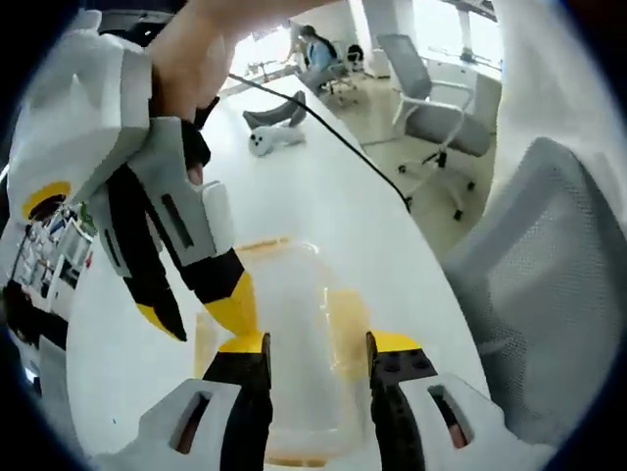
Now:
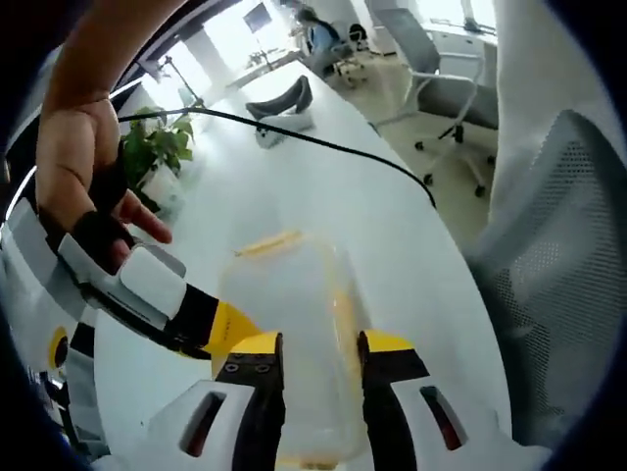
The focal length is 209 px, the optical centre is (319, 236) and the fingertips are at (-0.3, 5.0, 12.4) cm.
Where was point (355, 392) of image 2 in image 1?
[347, 392]
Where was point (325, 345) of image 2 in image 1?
[313, 347]
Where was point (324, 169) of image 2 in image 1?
[314, 181]
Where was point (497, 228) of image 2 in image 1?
[477, 237]
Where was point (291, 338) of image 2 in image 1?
[278, 338]
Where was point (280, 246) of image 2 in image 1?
[268, 250]
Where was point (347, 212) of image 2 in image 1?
[334, 223]
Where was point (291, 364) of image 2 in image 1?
[278, 364]
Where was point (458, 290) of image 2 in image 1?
[436, 300]
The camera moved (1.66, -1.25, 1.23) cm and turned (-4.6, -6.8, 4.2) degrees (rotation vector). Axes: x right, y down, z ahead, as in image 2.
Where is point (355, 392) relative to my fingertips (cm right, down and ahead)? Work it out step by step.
In image 1: (347, 392)
Lens distortion: too large to triangulate
Depth ≈ 14.7 cm
Right of the camera ≈ 3.2 cm
Down from the camera ≈ 13.9 cm
Offset = (right, down, depth) - fingertips = (3.2, 13.9, 14.7) - (-0.3, 5.0, 12.4) = (3.5, 8.9, 2.3) cm
Between the fingers? no
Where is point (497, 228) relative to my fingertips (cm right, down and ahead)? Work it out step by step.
In image 1: (477, 237)
Lens distortion: too large to triangulate
Depth ≈ 13.7 cm
Right of the camera ≈ 16.1 cm
Down from the camera ≈ -0.7 cm
Offset = (right, down, depth) - fingertips = (16.1, -0.7, 13.7) - (-0.3, 5.0, 12.4) = (16.4, -5.7, 1.3) cm
Between the fingers? no
